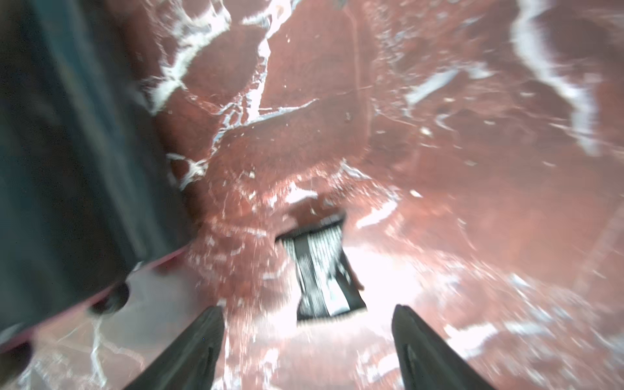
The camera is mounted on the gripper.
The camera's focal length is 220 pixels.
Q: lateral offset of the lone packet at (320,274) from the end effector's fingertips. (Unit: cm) Close to 0.8 cm to the right.
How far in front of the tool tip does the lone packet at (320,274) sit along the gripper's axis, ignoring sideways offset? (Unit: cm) About 4.6 cm along the axis.
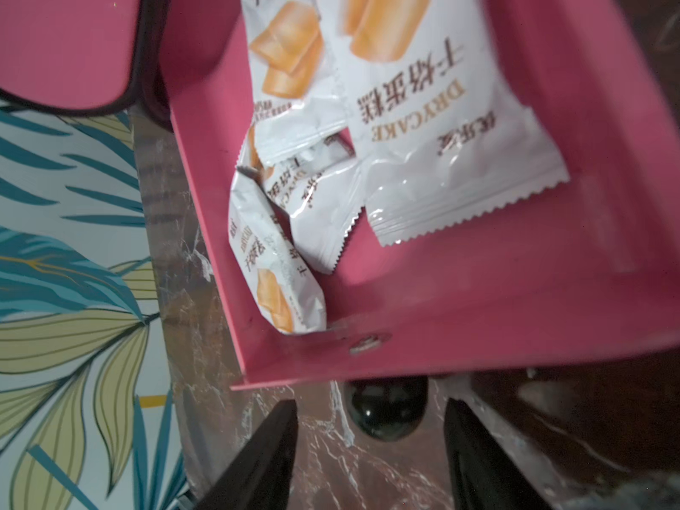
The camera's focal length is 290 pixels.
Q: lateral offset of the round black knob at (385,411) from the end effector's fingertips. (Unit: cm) Close to 0.5 cm to the right.
